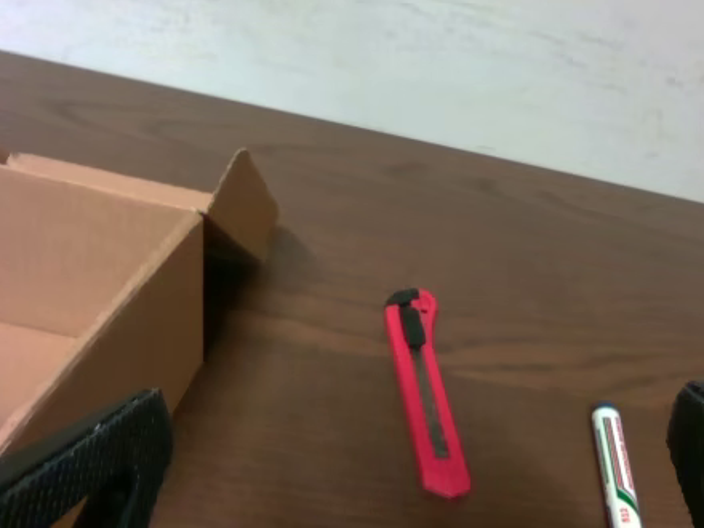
With 0.09 m more along my pointing direction, would I still be short of the box @ (58,247)? Write 1 for yes and 0 for no.
1

lateral offset of the box @ (58,247) from the gripper fingers?
left 0.176 m

